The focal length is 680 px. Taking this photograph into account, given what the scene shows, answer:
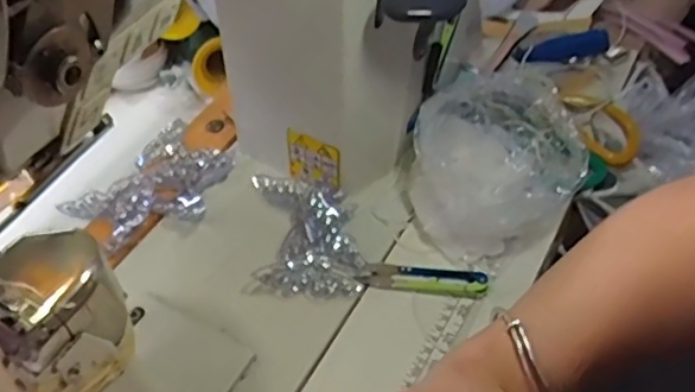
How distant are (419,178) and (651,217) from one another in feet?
0.716

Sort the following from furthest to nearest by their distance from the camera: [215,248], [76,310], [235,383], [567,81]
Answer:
1. [567,81]
2. [215,248]
3. [235,383]
4. [76,310]

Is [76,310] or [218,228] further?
[218,228]

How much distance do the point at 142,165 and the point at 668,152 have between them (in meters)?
0.469

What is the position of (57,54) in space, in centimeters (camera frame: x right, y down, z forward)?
(-9.2, -4.5, 21.8)

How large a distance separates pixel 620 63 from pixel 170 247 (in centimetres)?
48.7

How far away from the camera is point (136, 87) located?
2.412 ft

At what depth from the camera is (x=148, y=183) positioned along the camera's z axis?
56.9 centimetres

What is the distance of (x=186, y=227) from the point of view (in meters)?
0.558

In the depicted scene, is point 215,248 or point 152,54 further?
point 152,54

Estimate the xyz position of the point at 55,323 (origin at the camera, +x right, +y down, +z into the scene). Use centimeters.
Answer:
(-13.3, 5.8, 31.3)

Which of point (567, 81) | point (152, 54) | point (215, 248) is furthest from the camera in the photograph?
point (152, 54)

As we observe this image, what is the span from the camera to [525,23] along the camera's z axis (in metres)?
0.730

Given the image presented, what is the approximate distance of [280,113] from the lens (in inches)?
21.41

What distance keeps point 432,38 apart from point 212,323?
0.282 meters

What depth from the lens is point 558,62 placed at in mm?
678

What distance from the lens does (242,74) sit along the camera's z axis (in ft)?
1.756

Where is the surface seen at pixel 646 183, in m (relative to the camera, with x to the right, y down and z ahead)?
(0.258, -0.011, 0.583)

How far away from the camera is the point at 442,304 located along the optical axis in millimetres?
510

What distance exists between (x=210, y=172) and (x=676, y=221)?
374mm

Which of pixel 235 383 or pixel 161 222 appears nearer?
pixel 235 383

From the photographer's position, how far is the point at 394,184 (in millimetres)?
598

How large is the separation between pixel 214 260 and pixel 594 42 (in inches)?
16.73
